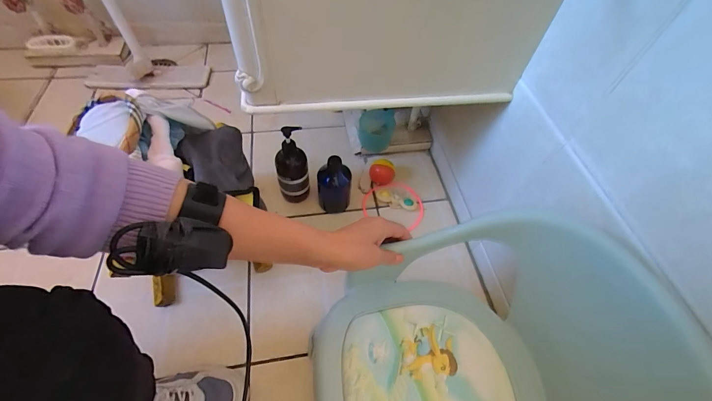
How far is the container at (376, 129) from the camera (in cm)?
91.0
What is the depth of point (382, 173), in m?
0.819
